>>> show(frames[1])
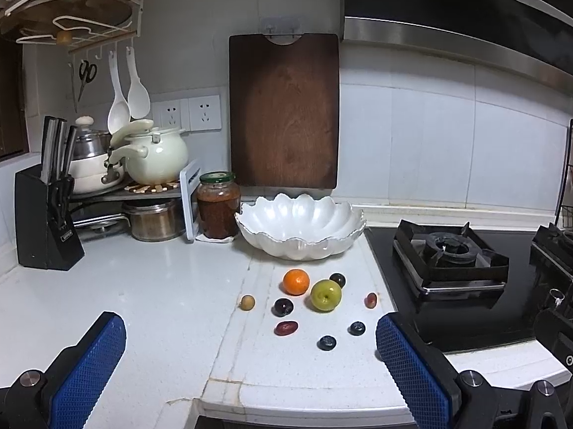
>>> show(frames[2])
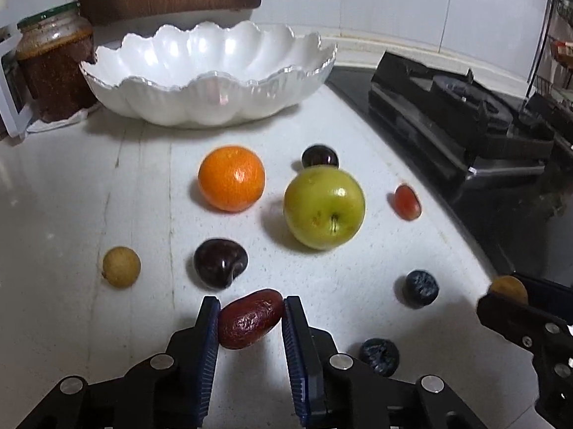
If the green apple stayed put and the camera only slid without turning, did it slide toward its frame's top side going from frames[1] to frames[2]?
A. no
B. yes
A.

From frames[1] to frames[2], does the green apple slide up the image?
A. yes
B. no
A.

